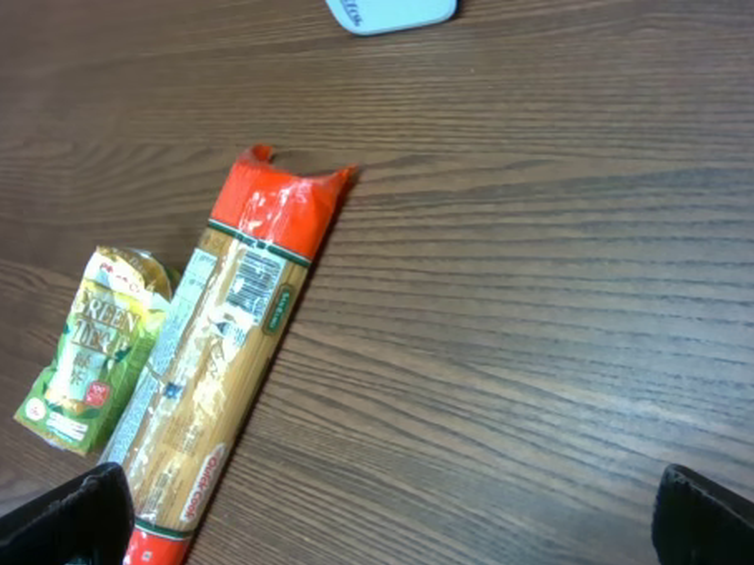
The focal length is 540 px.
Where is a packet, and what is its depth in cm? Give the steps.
Location: (72, 407)
Opposite edges: (54, 444), (146, 253)
Apparent size = sqrt((146 - 54)^2 + (444 - 253)^2) = 212 px
Real size ≈ 13.8 cm
Depth = focal length * real size / apparent size = 540 * 13.8 / 212 = 35.2 cm
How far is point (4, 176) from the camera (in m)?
0.547
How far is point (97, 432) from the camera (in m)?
0.354
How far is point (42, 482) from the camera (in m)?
0.408
